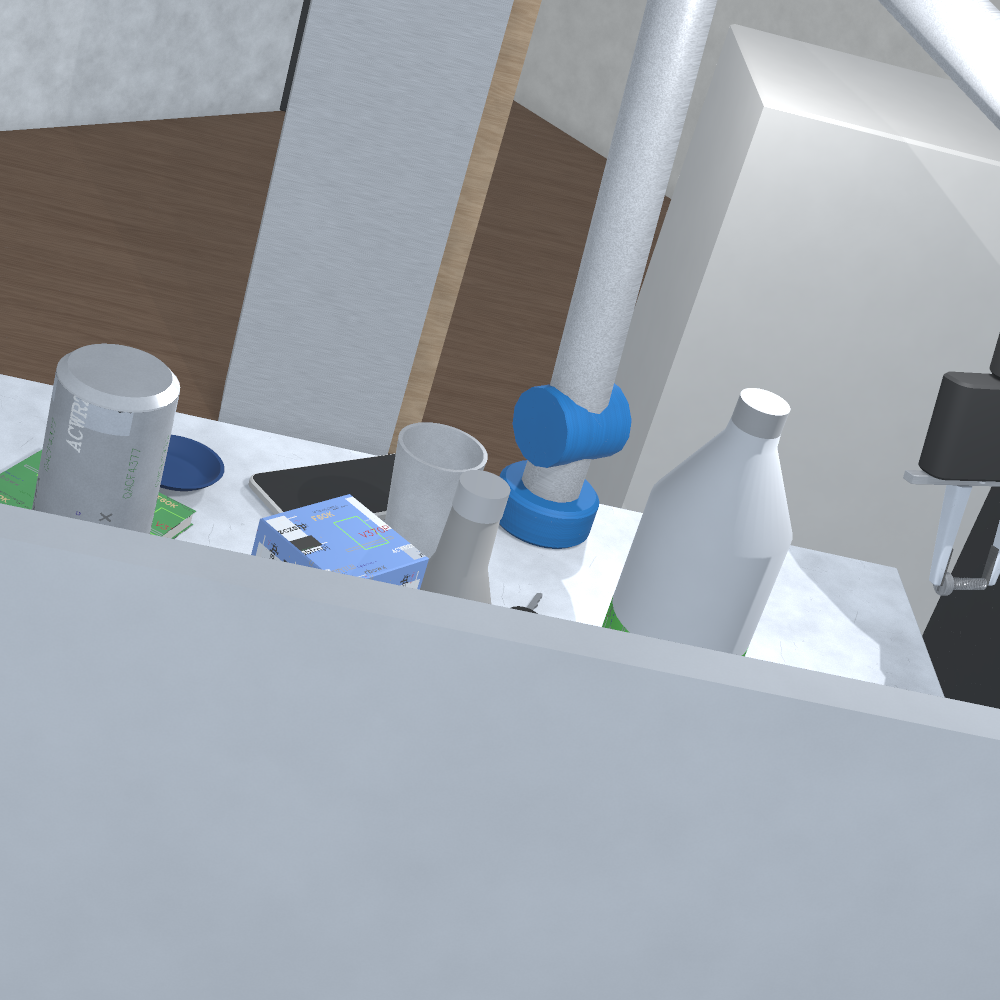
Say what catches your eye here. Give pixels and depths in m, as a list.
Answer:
- bolt (959, 584): 1.251 m

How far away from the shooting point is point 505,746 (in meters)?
0.70

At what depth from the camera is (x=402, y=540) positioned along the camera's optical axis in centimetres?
109.1

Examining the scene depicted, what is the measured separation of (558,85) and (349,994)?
4326mm

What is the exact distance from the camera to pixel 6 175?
384.9cm

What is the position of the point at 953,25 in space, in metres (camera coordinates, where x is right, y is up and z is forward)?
(0.274, 0.287, 1.184)

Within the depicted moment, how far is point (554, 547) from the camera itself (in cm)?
152.4

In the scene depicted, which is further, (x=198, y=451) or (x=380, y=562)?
(x=198, y=451)

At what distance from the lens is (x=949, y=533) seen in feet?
4.03

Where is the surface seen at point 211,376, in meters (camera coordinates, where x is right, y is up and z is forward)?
(-0.500, 0.214, 3.392)

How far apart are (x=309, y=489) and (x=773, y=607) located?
1.233 ft

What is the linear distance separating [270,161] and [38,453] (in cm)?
292.5

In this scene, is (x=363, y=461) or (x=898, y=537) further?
(x=898, y=537)

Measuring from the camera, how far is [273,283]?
3122 millimetres

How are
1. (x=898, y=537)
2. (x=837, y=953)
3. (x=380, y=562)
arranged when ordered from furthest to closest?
(x=898, y=537) → (x=380, y=562) → (x=837, y=953)

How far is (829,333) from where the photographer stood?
230.0 centimetres

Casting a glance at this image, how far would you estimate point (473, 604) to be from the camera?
0.69 metres

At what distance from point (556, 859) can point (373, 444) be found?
8.445 ft
